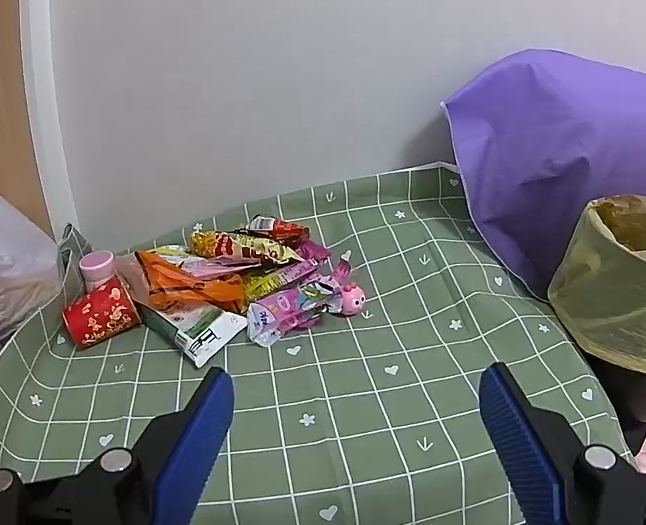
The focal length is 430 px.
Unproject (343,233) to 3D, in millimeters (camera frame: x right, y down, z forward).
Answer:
(29, -40, 611)

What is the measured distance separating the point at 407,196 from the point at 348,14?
305mm

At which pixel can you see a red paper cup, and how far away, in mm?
(99, 316), 496 mm

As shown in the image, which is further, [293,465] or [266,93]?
[266,93]

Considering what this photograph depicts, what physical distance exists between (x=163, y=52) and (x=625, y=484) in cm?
69.4

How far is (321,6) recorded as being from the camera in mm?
570

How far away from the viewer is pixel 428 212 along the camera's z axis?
2.122 ft

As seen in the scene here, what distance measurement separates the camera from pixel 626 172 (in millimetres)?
546

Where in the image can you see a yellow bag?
(644, 285)

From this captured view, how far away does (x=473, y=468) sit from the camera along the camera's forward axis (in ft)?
1.017

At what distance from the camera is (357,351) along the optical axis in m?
0.442

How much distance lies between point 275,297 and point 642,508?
481mm

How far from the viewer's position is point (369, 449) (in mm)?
334

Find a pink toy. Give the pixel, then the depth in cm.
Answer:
(351, 298), 50.6 cm

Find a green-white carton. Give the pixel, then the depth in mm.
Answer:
(193,329), 487 mm

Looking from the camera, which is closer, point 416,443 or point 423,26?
point 416,443

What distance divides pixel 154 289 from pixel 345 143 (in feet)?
1.189

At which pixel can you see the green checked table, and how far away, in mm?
[359,422], 360 mm

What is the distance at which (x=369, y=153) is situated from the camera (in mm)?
677

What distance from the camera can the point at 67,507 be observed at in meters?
0.073

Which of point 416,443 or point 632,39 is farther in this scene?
point 632,39

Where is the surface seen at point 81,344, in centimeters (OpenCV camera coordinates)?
(-31.1, 10.3, 48.8)
